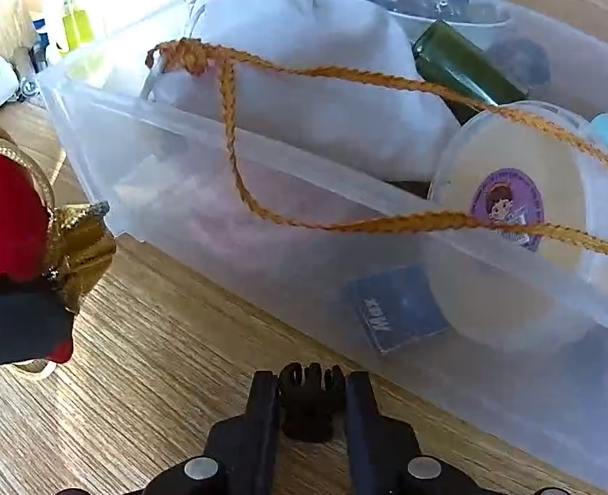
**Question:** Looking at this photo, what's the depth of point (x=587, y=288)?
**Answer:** ~6.1 cm

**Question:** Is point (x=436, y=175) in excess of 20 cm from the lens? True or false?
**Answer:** False

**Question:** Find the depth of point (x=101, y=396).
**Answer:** ~12.5 cm

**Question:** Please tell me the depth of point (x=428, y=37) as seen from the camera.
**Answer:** ~16.7 cm

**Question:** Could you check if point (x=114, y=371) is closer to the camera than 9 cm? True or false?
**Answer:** False

